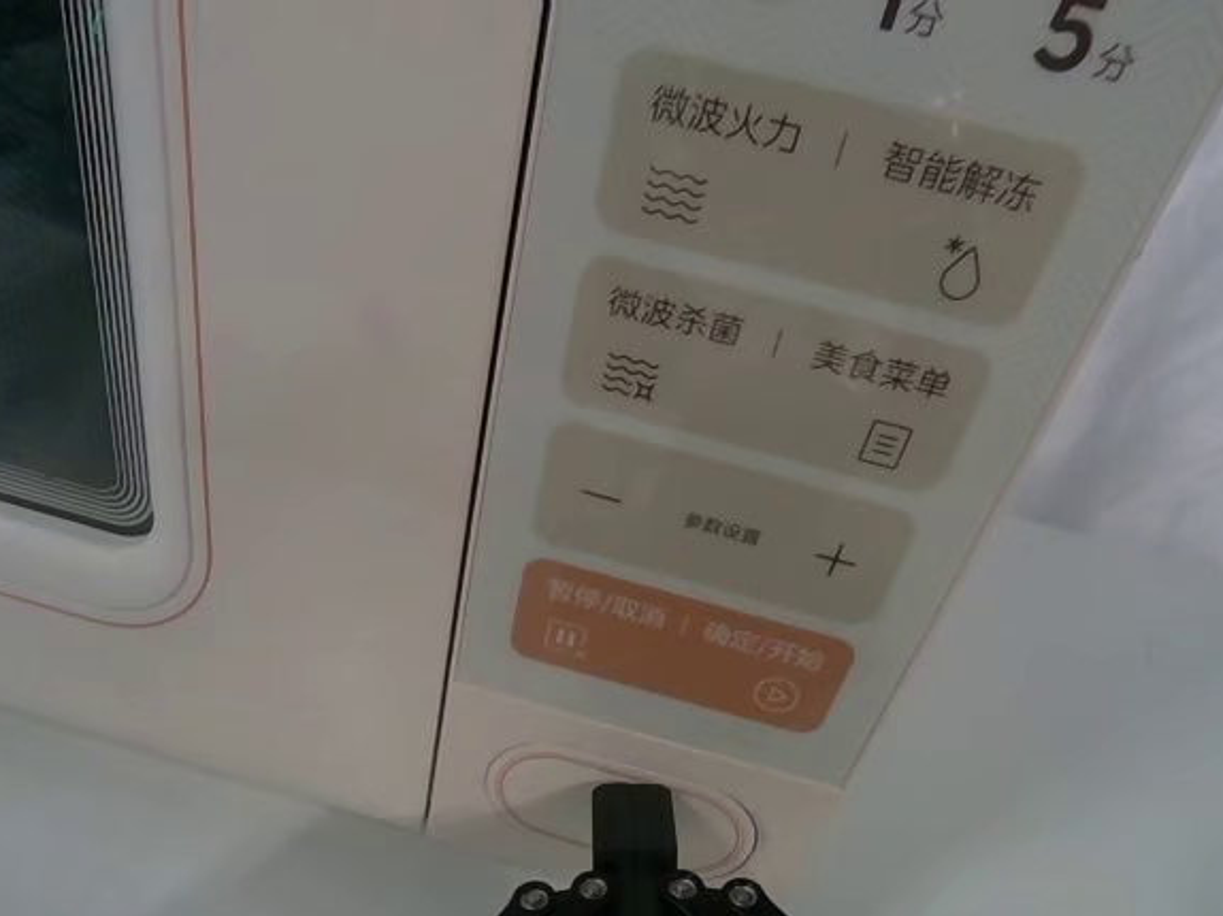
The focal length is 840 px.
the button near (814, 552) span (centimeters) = 6
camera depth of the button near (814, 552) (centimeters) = 13
